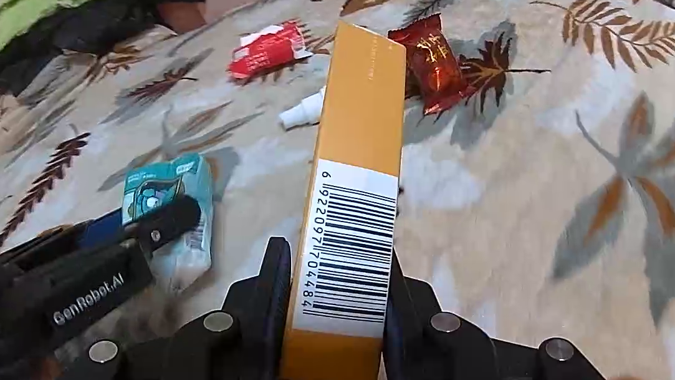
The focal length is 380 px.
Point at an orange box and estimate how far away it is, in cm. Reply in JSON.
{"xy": [334, 327], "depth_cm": 8.4}
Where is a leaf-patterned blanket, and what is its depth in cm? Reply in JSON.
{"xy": [618, 192], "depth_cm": 17.1}
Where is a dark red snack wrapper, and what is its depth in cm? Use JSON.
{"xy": [431, 60], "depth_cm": 26.6}
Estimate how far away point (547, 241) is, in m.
0.170
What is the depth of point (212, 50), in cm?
49.0
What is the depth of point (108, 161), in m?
0.358
